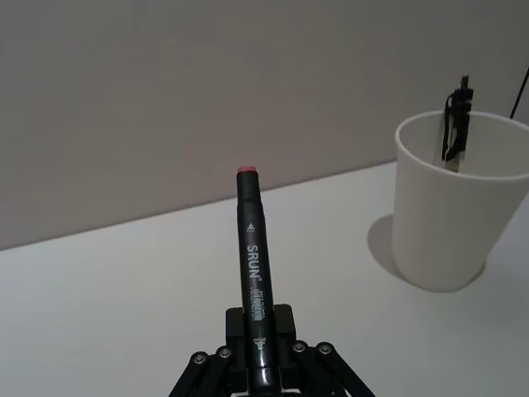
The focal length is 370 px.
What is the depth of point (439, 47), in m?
0.353
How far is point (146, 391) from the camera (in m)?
0.228
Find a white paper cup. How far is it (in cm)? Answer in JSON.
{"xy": [453, 211], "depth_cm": 21.7}
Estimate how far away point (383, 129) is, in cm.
39.2
